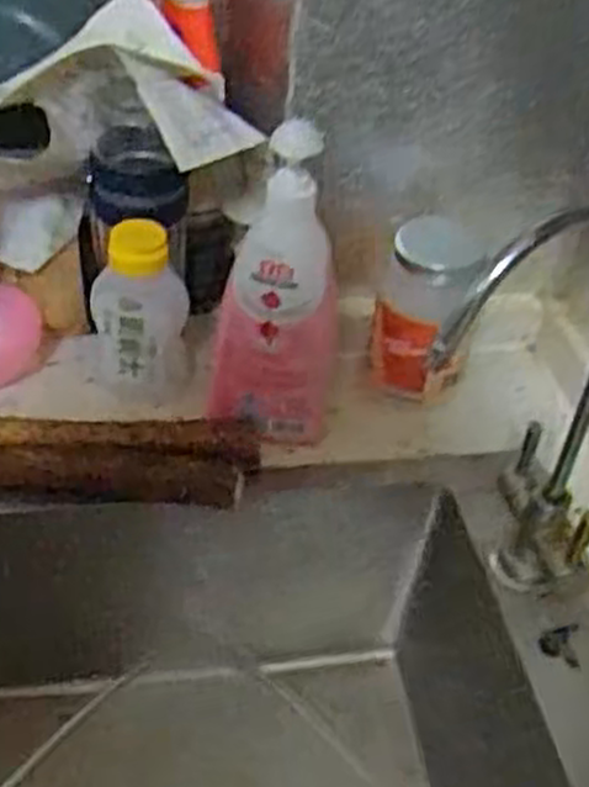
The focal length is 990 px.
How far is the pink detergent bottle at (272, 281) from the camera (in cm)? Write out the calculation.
Edge pixels: (303, 119), (264, 438)
True size ~ 20.7 cm
Apparent size = sqrt((303 - 264)**2 + (438 - 119)**2) = 321 px
Distance from the camera = focal length * true size / apparent size = 990 * 20.7 / 321 = 63.8 cm
